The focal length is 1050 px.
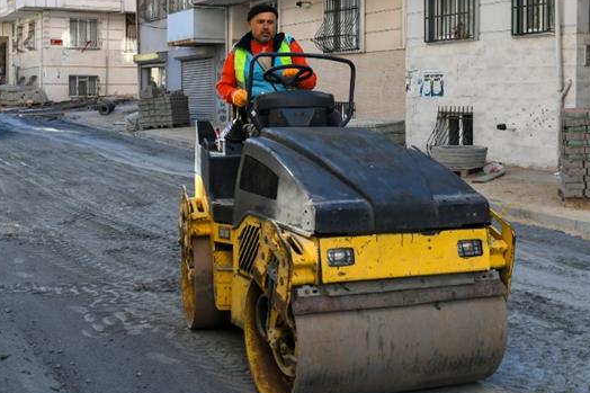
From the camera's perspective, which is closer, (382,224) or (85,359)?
(382,224)

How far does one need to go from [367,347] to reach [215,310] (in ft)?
6.46

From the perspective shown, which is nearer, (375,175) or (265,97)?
(375,175)

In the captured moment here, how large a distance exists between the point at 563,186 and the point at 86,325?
7809mm

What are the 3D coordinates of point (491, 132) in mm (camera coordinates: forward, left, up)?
(18982, -3471, 1149)

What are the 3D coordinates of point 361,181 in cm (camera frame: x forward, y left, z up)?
(536, -33, 8)

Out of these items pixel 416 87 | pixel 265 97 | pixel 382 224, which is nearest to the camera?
pixel 382 224

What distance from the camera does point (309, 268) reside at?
5.12 metres

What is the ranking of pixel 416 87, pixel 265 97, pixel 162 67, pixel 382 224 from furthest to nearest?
pixel 162 67 > pixel 416 87 > pixel 265 97 > pixel 382 224

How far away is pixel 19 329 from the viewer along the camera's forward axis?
7.36m

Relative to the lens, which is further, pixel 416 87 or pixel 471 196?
pixel 416 87

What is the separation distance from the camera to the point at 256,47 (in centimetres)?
709

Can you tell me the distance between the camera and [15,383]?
20.0ft

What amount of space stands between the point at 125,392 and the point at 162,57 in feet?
98.7

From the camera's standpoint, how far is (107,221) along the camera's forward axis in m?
12.5

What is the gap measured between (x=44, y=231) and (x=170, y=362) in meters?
5.72

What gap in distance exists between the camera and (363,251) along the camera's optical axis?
5213 millimetres

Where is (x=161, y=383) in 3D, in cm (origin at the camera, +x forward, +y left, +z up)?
(606, 77, -108)

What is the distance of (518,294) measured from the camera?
332 inches

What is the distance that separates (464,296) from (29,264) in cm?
553

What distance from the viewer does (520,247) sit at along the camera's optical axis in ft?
35.5

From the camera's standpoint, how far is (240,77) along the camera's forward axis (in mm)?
7049

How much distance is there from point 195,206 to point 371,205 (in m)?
2.09
